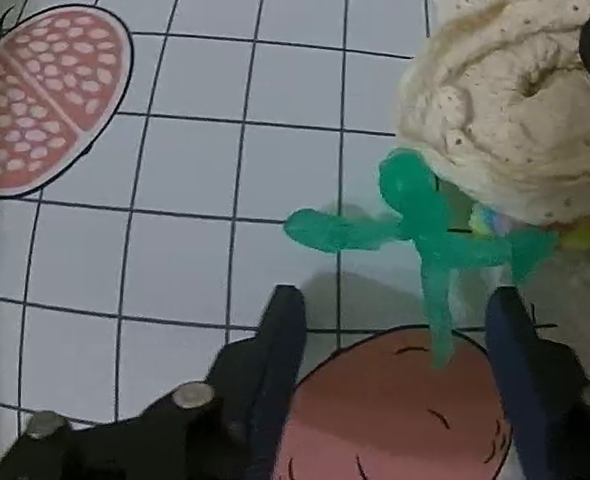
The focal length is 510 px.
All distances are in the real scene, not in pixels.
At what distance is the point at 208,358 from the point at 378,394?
0.150ft

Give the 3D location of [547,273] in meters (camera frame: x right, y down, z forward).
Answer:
(0.075, 0.012, 0.140)

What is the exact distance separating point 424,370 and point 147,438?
0.272 feet

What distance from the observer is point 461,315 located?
139 mm

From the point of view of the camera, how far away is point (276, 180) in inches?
5.69

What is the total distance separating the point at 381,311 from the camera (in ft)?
0.453

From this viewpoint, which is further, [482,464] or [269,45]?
[269,45]

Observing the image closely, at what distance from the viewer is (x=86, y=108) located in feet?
0.475

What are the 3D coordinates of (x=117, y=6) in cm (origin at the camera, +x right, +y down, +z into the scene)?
(-6.4, -7.6, 15.4)

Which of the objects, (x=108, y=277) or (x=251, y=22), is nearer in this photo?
(x=108, y=277)

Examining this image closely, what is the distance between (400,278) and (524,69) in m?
0.066

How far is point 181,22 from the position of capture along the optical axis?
0.154m

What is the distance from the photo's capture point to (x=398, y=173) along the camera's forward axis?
0.140 meters

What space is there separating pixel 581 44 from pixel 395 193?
0.065 meters

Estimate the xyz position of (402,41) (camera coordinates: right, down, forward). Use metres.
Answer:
(0.035, -0.066, 0.159)

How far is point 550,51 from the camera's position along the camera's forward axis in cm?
11.3

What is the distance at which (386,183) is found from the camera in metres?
0.142

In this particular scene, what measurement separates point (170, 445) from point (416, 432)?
0.257ft

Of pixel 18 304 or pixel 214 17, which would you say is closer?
pixel 18 304

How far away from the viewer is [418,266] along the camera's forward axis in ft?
0.466

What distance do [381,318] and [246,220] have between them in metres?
0.045
